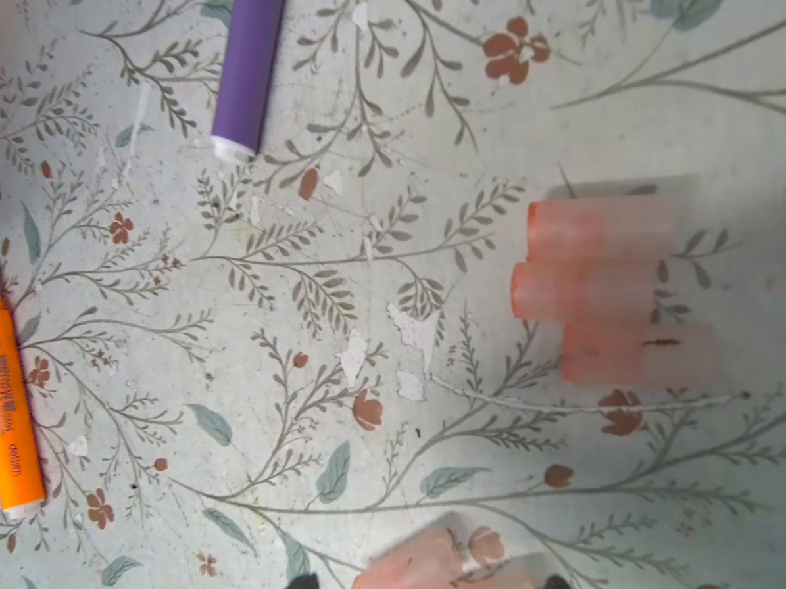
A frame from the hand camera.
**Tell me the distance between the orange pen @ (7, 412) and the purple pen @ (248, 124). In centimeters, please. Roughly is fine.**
Roughly 19 cm.

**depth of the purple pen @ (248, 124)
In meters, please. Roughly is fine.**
Roughly 0.16 m.

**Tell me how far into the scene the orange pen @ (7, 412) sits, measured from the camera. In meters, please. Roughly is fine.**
Roughly 0.22 m.

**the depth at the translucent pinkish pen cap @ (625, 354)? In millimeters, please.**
Roughly 111 mm.

